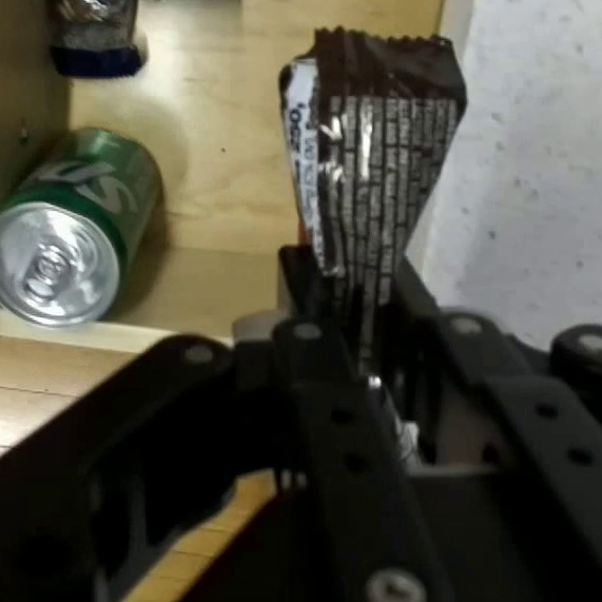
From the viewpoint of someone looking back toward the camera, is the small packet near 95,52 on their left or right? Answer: right
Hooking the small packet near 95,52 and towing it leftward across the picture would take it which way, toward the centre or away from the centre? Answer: away from the centre
